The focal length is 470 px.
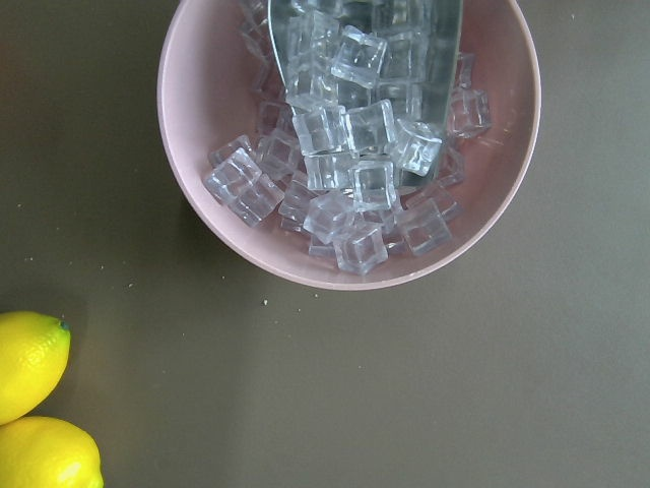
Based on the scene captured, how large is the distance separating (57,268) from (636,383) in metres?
0.439

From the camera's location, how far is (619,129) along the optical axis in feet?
1.132

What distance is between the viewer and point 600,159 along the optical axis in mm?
346

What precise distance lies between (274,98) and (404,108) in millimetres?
100

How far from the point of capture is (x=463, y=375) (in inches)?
13.81

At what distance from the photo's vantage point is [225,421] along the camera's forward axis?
0.348 metres

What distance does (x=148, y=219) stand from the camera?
0.340 m

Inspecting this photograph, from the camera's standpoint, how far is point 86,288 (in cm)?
34.1

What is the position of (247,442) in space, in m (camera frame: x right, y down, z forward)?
(-0.059, 0.149, 0.349)

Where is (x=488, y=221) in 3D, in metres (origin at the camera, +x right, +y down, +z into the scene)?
(0.086, -0.011, 0.249)

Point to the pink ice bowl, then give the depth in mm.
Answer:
(349,141), 254 mm

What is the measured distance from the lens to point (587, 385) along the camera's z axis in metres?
0.353

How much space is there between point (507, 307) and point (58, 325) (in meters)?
0.316

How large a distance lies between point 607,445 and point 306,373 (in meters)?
0.236

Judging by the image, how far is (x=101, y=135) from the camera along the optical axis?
0.337 m

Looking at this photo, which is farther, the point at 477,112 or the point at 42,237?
the point at 42,237

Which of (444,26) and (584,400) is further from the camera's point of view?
(584,400)
